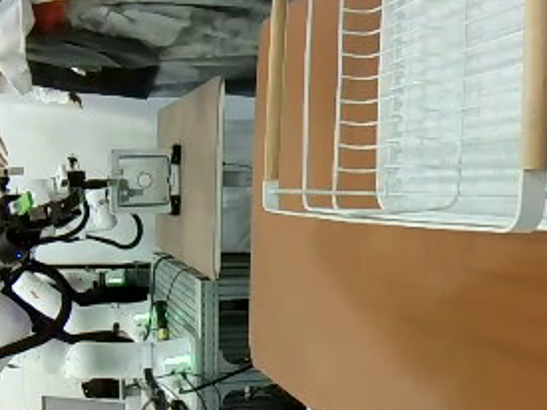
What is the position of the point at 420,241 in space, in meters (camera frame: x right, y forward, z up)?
(0.149, 0.724, -0.037)

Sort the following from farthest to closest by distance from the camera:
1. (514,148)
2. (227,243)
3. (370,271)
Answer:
(227,243), (370,271), (514,148)

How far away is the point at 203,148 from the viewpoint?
2.332 meters

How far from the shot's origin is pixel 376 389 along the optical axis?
789 millimetres

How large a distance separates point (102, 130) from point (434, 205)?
9.637ft

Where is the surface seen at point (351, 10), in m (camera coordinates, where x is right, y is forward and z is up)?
(0.099, 0.937, 0.259)

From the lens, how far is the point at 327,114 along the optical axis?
100.5 centimetres

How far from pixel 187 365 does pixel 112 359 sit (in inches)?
9.16

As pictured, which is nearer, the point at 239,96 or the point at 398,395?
the point at 398,395

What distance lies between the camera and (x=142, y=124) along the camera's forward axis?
11.439 ft

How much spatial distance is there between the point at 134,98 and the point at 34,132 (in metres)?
0.507

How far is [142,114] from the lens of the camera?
11.438 feet

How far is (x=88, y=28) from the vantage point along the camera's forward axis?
1.906 m

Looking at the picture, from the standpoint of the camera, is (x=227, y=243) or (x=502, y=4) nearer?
(x=502, y=4)

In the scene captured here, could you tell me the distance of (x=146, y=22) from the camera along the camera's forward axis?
1936mm

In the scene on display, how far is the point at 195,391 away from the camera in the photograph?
208.7cm

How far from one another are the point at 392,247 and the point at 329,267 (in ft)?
0.616

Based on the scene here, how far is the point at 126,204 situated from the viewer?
2.599 m

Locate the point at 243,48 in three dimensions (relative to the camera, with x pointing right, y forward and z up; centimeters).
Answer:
(-9.3, 209.5, 45.8)

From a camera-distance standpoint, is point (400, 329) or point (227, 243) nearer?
point (400, 329)

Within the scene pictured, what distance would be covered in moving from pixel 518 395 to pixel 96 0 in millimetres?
1656

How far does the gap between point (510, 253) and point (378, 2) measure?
0.409 m

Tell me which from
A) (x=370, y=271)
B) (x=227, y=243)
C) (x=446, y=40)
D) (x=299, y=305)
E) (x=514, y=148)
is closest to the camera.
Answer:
(x=514, y=148)
